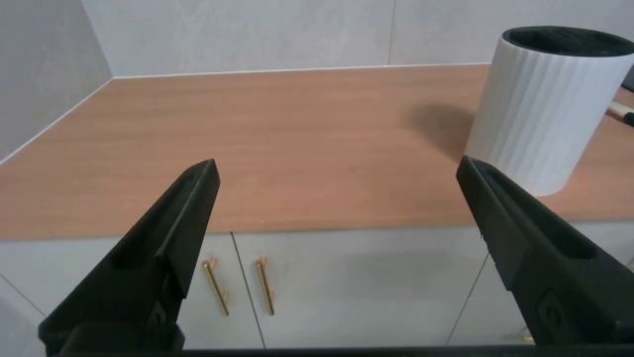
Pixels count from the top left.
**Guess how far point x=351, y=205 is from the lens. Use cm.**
About 46.5 cm.

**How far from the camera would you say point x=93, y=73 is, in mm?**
About 837 mm.

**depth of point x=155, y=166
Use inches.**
About 22.0 in.

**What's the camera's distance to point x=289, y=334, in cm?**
About 70.4 cm.

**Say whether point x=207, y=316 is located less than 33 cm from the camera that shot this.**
No.

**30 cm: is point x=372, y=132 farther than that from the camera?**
Yes.

